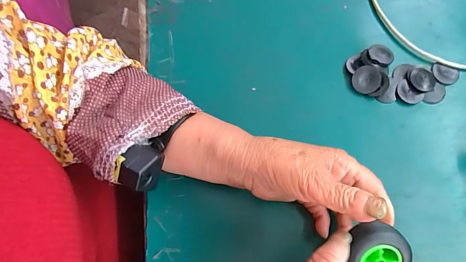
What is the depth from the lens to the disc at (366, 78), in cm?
32.6
